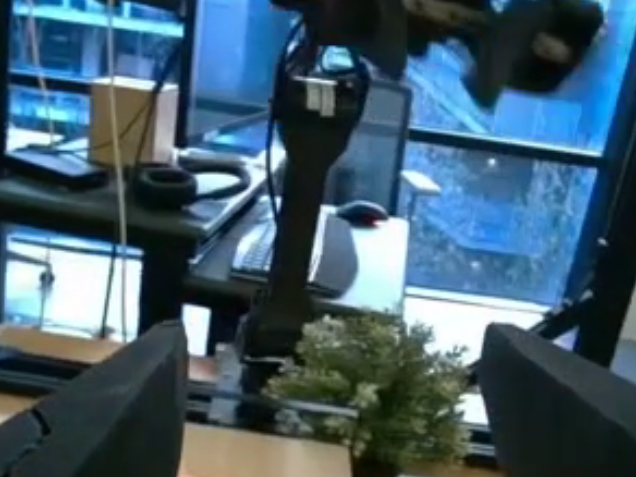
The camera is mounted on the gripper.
Of the point at (59, 301) and the point at (109, 166), which is a longer way from the camera?

The point at (59, 301)

The point at (59, 301) from the point at (1, 175), distance? Report lengths in m. Roughly is fine.

1.7 metres

What's nearer the camera in this picture, the point at (449, 96) or the point at (240, 186)?

The point at (240, 186)

Depth difference? the point at (606, 123) vs. the point at (1, 175). Report lengths in m. Roughly is fine.

2.3 metres

Tell me the distance from the camera to the point at (175, 434). Report lengths in m. Roughly is fine.

0.1 metres

